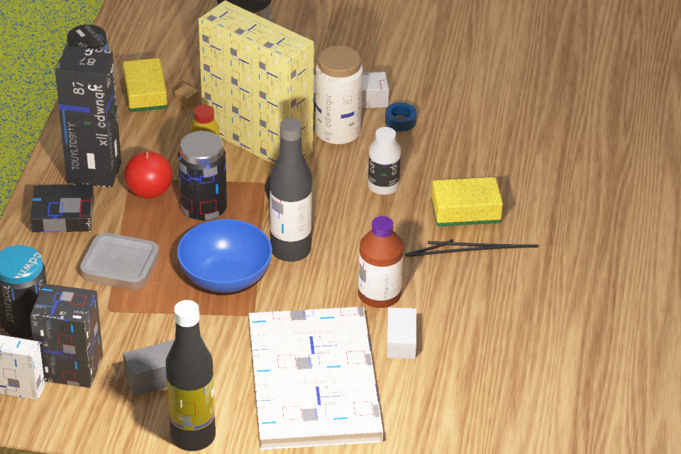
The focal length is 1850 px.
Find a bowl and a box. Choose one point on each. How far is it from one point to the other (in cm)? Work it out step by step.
Bowl: pixel (224, 255), depth ≈ 269.9 cm
Box: pixel (68, 334), depth ≈ 244.3 cm
Offset in the image plane ≈ 21.5 cm
Depth offset = 269.9 - 244.3 = 25.6 cm
Straight-line distance = √(offset in the image plane² + depth offset²) = √(21.5² + 25.6²) = 33.4 cm
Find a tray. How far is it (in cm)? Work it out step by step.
Pixel: (120, 261)
Opposite edges: (86, 254), (153, 267)
Span in the image = √((153 - 86)² + (267 - 254)²) = 68 px
Real span ≈ 10.2 cm
Distance = focal length · real span / span in the image = 1850 · 10.2 / 68 = 277.5 cm
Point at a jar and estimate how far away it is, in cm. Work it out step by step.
Pixel: (19, 288)
Opposite edges: (23, 245), (23, 336)
Span in the image = 336 - 245 = 91 px
Real span ≈ 12.8 cm
Distance = focal length · real span / span in the image = 1850 · 12.8 / 91 = 260.2 cm
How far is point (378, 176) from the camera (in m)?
2.794
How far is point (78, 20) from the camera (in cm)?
425.8
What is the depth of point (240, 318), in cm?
261.0
